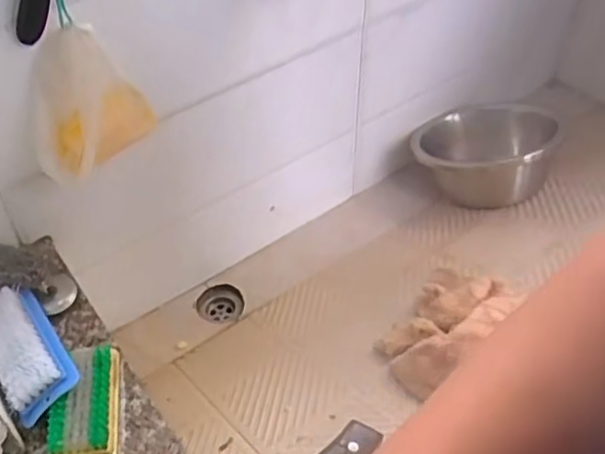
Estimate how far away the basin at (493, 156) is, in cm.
83.4
